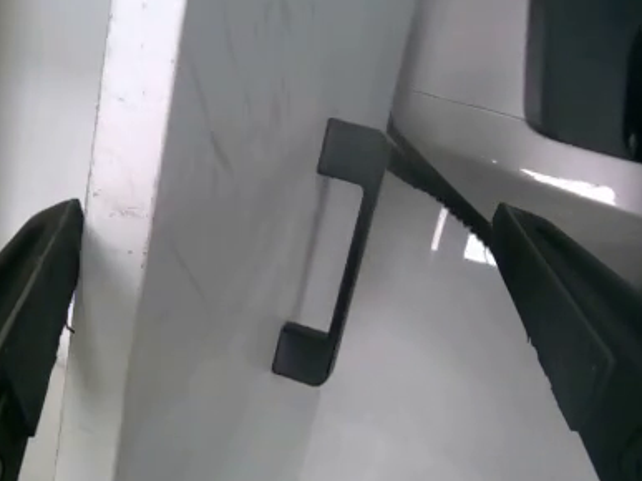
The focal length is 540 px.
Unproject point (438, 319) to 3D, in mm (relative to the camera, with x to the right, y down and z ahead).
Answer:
(109, 75, 533)

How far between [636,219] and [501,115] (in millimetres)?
113

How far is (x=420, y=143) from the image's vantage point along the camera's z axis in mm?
430

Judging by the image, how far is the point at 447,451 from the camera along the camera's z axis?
55.4 cm

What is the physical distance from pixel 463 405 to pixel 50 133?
0.446 metres

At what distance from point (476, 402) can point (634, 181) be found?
262 mm

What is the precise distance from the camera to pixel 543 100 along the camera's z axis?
0.392 meters

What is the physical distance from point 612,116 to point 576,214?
0.221ft

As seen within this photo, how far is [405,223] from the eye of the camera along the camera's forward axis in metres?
0.490

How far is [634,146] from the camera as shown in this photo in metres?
0.385

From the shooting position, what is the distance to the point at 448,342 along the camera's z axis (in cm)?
53.7

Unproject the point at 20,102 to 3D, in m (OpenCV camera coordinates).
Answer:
(-0.178, -0.083, 0.304)

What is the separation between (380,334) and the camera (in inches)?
21.66

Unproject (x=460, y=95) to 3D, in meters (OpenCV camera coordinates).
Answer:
(0.099, -0.106, 0.414)

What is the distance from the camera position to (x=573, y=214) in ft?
1.320

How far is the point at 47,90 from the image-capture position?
0.298 metres
